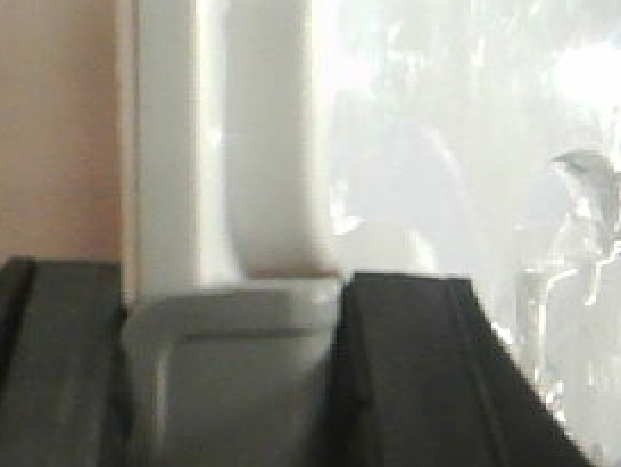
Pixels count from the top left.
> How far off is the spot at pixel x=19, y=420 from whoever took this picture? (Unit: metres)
0.089 m
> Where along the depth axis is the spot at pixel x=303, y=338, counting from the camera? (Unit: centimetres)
10.8 cm
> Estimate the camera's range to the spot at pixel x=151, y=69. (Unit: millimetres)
119 mm
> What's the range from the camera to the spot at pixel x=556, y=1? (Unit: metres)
0.204 m
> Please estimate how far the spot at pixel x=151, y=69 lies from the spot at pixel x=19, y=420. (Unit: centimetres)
4.4 cm
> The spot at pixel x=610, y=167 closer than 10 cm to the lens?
no
